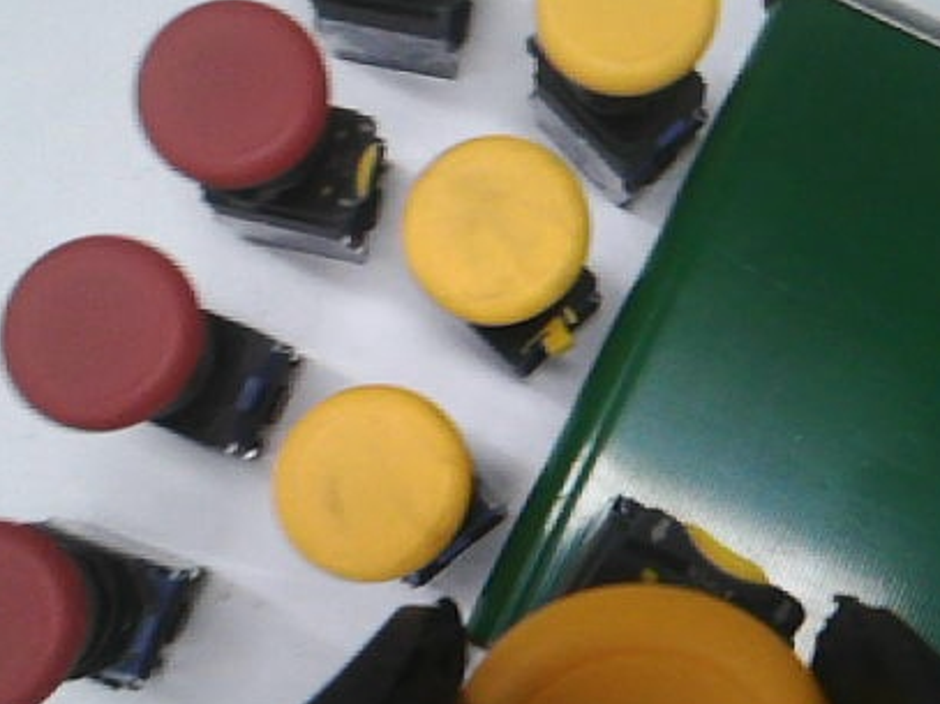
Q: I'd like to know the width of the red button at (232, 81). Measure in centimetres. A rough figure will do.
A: 4
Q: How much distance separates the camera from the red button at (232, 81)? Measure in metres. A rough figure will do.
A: 0.23
